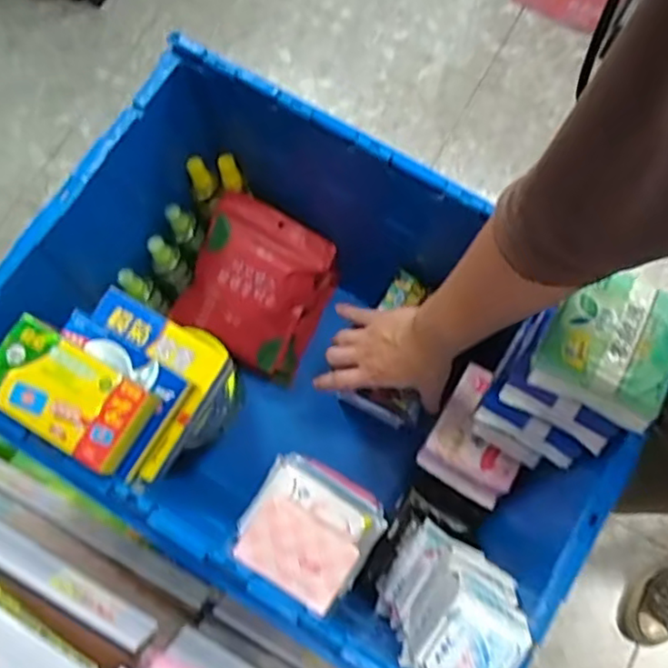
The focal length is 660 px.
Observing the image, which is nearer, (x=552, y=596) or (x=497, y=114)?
(x=552, y=596)

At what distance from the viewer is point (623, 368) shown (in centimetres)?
53.1

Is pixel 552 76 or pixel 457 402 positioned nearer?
pixel 457 402

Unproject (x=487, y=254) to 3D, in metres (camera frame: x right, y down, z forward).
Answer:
(0.122, -0.064, 0.526)

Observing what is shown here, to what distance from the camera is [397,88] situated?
1.697 metres

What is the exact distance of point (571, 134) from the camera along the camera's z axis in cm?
36.6

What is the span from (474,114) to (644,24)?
144.4 centimetres

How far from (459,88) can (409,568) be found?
1351 mm

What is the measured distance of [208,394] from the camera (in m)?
0.644

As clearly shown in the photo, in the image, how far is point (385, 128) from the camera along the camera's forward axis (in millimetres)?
1666

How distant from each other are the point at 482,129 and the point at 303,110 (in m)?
1.131

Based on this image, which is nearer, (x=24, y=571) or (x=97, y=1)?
(x=24, y=571)

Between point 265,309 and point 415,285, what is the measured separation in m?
0.195

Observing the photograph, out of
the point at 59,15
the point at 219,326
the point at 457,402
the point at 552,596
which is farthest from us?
the point at 59,15

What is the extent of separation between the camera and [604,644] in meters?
1.322

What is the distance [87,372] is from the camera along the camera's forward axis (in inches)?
21.36

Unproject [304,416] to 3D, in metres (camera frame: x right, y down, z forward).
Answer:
(-0.042, 0.119, 0.942)

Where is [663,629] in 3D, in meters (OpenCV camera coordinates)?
(0.640, 0.576, 1.293)

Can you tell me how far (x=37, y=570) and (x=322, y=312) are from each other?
51.2cm

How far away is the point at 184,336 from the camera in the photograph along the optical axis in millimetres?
635

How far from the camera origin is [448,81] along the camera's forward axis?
1705 mm

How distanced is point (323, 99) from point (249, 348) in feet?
3.336

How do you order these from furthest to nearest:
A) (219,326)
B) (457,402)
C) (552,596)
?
(219,326)
(457,402)
(552,596)
